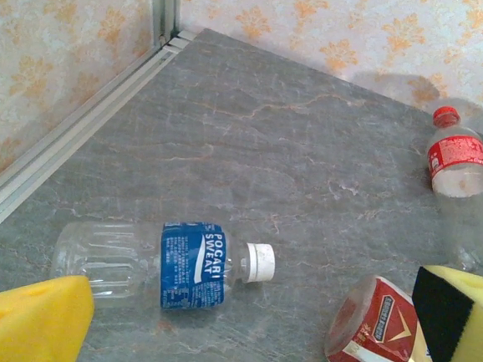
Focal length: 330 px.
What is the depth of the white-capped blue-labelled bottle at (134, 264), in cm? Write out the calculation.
Physical span ≈ 15.9 cm
Opposite edges: (52, 264), (274, 266)
Span in the image = √((274 − 52)² + (266 − 264)²) = 222 px
Distance = focal length × physical span / span in the image = 330 × 15.9 / 222 = 23.6 cm
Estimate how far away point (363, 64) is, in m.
0.501
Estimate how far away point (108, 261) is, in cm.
22.7
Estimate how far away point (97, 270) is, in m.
0.222
